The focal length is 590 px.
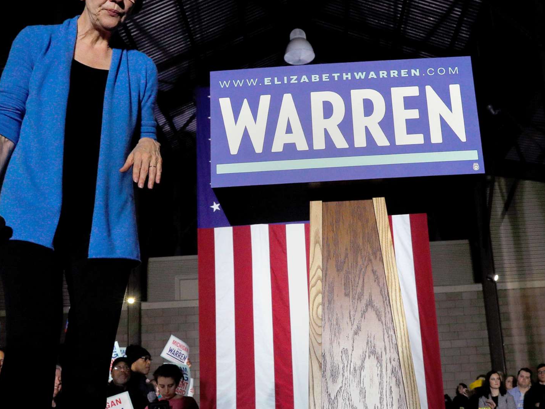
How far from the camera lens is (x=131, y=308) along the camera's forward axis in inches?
466

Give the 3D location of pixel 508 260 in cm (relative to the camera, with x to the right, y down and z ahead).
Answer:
(484, 115, 1197)

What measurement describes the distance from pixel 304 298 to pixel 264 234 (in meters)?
0.42

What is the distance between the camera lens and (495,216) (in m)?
12.5

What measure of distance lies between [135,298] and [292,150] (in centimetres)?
1133

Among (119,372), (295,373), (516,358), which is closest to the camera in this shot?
(295,373)

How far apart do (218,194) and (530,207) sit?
12461 millimetres

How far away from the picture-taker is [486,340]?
462 inches

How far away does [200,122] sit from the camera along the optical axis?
22.3 ft

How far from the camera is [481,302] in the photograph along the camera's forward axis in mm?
11892

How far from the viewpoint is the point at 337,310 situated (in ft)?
3.07

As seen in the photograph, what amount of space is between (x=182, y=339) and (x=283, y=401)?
9.54 m

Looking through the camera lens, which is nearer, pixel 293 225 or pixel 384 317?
pixel 384 317

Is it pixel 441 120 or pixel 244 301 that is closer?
pixel 441 120

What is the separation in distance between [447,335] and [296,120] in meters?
11.7

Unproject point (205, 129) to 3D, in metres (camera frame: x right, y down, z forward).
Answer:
(-0.76, -0.84, 6.74)

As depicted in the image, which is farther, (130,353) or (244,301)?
(130,353)

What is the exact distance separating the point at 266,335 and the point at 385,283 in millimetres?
2234

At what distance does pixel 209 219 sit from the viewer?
6.29m

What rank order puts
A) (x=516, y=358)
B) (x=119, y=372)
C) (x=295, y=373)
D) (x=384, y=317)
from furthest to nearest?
(x=516, y=358), (x=119, y=372), (x=295, y=373), (x=384, y=317)

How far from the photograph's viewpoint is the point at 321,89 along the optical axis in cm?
106

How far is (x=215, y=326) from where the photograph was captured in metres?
3.16

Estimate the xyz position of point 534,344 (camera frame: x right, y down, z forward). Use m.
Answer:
(5.12, 2.74, 11.37)
